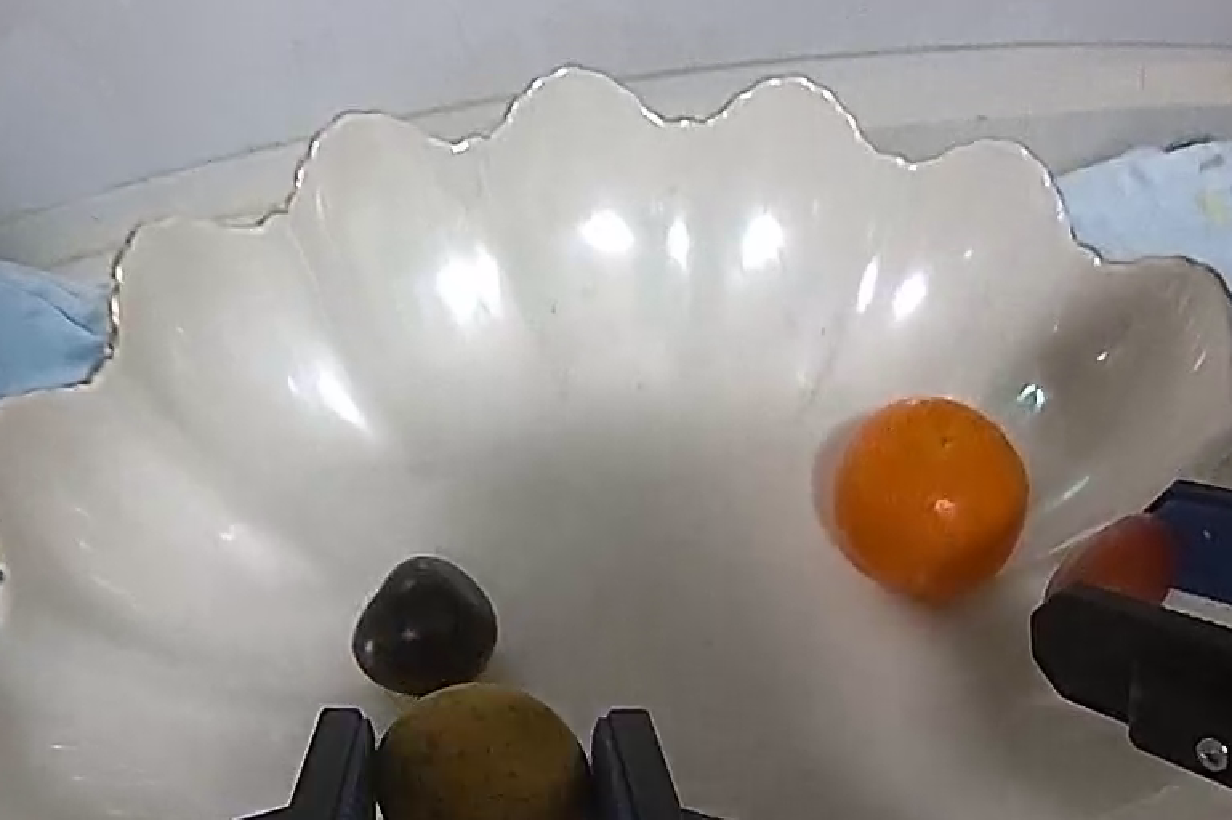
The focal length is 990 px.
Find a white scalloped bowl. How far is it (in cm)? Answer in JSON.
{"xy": [207, 423], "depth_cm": 22.0}
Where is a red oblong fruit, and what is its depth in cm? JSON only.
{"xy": [1114, 558], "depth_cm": 12.8}
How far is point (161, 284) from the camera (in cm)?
21.3
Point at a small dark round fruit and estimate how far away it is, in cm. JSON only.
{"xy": [423, 623], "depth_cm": 19.2}
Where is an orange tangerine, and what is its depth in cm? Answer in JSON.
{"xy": [931, 497], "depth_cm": 19.1}
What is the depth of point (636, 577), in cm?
22.0
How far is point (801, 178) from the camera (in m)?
0.245
